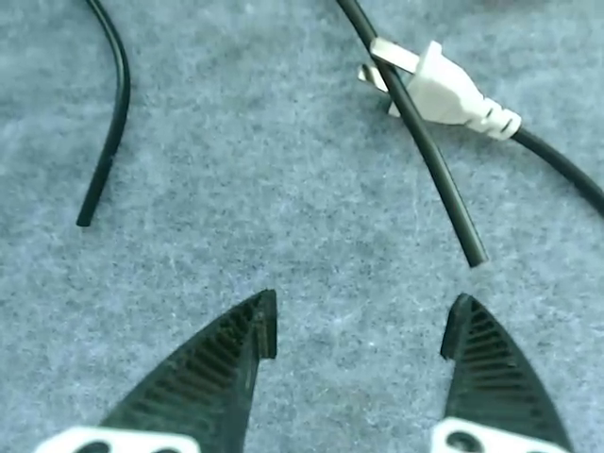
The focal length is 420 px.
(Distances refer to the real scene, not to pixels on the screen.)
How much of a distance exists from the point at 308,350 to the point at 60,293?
90 millimetres

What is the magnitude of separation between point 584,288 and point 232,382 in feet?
0.397

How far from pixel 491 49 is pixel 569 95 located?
0.098 ft

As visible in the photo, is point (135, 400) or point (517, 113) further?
point (517, 113)

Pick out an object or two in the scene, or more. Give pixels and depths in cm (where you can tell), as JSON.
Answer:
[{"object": "white two-prong plug", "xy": [439, 90], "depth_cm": 12.6}, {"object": "black cable", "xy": [425, 142]}]

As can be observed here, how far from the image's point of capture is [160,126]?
14.8 cm

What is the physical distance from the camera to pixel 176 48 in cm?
14.7

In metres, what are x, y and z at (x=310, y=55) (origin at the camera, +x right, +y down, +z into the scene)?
(0.001, -0.058, 0.145)

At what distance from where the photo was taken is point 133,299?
0.150m

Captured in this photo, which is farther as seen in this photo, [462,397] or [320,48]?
[320,48]

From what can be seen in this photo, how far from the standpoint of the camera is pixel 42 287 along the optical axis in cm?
15.2

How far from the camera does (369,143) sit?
144 millimetres

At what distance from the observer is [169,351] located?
0.495 feet

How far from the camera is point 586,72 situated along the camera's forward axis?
141 mm

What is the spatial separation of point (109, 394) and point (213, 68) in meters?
0.120

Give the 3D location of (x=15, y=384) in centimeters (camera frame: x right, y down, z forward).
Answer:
(-10.6, 5.7, 15.4)

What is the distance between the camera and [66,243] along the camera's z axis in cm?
15.1
